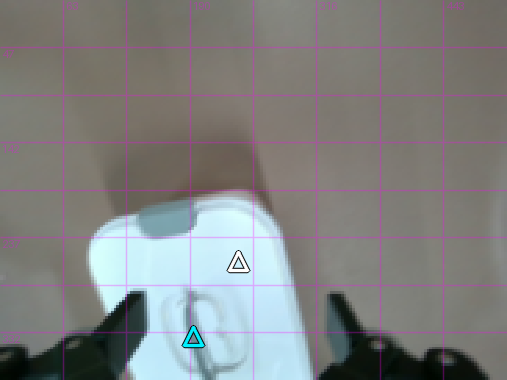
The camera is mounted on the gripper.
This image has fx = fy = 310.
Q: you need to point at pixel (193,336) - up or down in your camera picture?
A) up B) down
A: B
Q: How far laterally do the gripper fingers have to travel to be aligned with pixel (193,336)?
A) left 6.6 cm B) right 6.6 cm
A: A
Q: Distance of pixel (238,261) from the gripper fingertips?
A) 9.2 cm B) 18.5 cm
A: B
